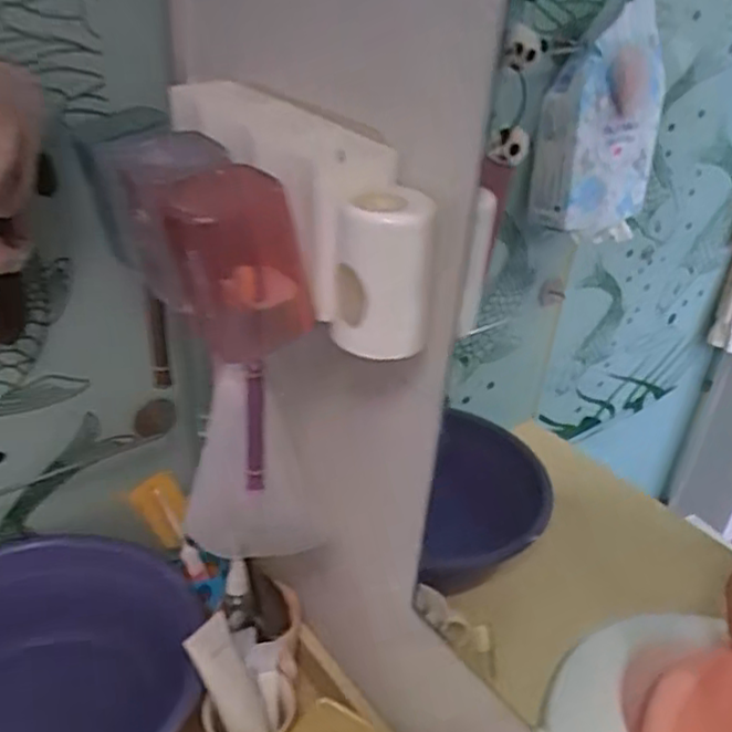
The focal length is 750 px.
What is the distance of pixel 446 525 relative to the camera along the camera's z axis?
0.855 m

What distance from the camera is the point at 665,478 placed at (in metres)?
1.958

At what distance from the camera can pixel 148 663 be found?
819mm

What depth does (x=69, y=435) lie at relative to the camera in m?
0.807

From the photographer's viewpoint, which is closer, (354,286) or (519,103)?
(354,286)

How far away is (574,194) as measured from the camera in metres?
1.015

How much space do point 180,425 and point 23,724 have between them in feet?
1.157

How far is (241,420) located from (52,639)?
1.423ft

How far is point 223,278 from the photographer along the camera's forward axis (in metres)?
0.497

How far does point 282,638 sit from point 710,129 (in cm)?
118.1

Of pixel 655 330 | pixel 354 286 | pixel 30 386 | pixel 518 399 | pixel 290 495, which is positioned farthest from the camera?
pixel 655 330

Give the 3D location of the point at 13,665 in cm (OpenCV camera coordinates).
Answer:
(-37.6, 31.9, 80.5)

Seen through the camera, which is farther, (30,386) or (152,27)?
(30,386)

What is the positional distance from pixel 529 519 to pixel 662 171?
2.412ft

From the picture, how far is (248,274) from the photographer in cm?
49.3

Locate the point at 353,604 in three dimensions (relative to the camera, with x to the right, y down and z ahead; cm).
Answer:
(-1.4, 26.3, 82.9)

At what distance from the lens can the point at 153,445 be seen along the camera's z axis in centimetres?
86.0

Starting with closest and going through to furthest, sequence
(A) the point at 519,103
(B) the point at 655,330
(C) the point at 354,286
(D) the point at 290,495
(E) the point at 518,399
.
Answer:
(C) the point at 354,286 → (D) the point at 290,495 → (A) the point at 519,103 → (E) the point at 518,399 → (B) the point at 655,330

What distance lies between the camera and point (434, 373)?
1.771 ft

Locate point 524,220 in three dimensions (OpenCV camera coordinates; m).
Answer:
(0.225, -0.206, 1.071)

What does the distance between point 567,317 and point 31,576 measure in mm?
943

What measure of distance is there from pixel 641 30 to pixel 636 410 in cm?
94.5
